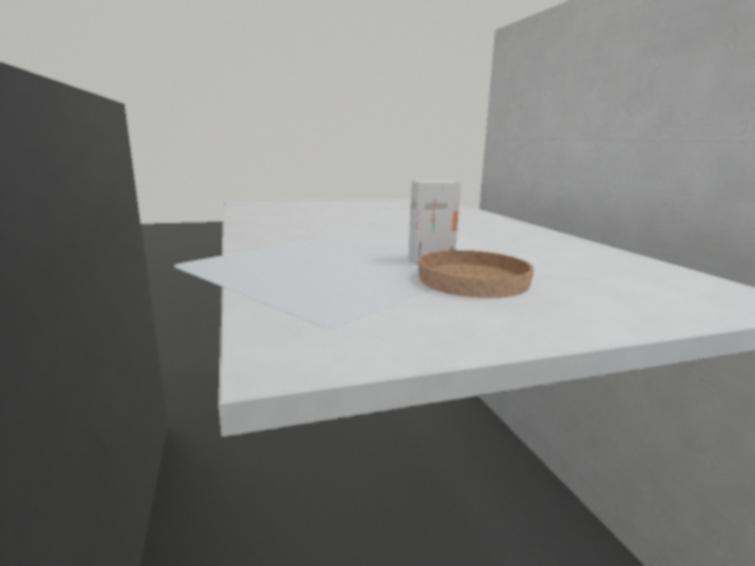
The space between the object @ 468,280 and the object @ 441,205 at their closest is 11 mm.
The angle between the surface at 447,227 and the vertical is 0°.
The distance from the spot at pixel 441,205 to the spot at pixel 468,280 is 161 mm.
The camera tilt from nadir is 73°.
